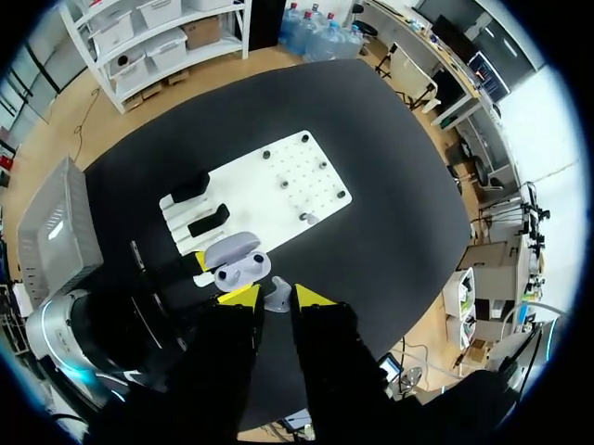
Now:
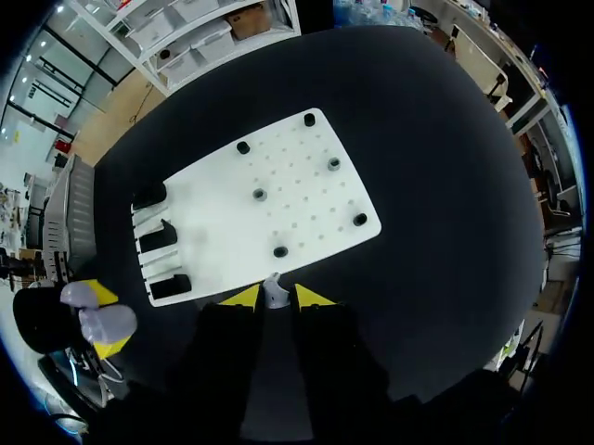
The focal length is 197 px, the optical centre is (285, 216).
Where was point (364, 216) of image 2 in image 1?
[343, 192]
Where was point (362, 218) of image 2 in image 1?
[342, 193]
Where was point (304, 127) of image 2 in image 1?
[301, 143]
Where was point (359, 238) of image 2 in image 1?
[341, 205]
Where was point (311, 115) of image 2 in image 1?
[306, 136]
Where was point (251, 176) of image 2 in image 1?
[275, 173]
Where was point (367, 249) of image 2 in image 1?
[346, 211]
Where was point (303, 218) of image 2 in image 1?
[310, 196]
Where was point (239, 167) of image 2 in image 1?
[265, 167]
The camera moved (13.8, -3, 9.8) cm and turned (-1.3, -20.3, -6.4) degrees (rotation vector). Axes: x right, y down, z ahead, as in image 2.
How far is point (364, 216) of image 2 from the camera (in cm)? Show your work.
Same point in image 1: (343, 192)
Lens distortion: small
Corrected for the turn = (343, 192) rotated by (1.3, 20.3, 6.4) degrees = (435, 195)
Disparity in x = 435 - 364 = 71 px
Pixels from centre = 435 - 285 = 150 px
Depth = (focal length · move right - pixels from centre · move ahead) / disparity = (197 · 13.8 - 150 · 9.8) / 71 = (2718.6 - 1470) / 71 = 1248.6 / 71 = 17.6 cm
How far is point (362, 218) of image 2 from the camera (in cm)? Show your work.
Same point in image 1: (342, 193)
Lens distortion: small
Corrected for the turn = (342, 193) rotated by (1.3, 20.3, 6.4) degrees = (434, 196)
Disparity in x = 434 - 362 = 72 px
Pixels from centre = 434 - 285 = 149 px
Depth = (focal length · move right - pixels from centre · move ahead) / disparity = (197 · 13.8 - 149 · 9.8) / 72 = (2718.6 - 1460.2) / 72 = 1258.4 / 72 = 17.5 cm
